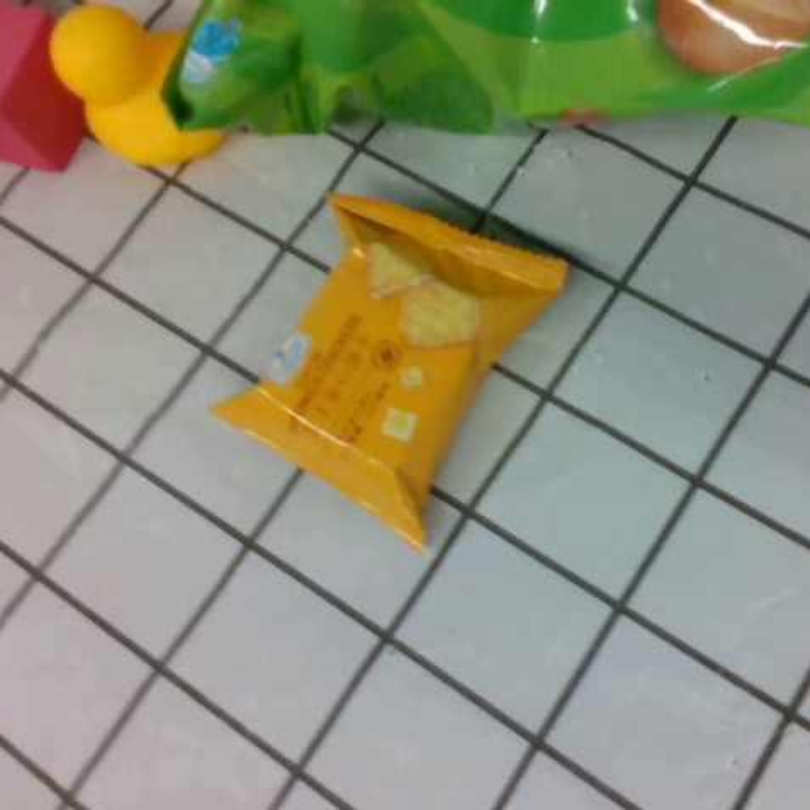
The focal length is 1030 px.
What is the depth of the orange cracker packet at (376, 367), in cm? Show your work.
True span ≈ 7.6 cm
Edge pixels: (318, 476), (451, 227)
Span in pixels = √((451 - 318)² + (476 - 227)²) = 282 px
Distance = focal length · true span / span in pixels = 1030 · 7.6 / 282 = 27.8 cm
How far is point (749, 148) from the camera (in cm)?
30.2
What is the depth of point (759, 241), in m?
0.291
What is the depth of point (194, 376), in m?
0.300
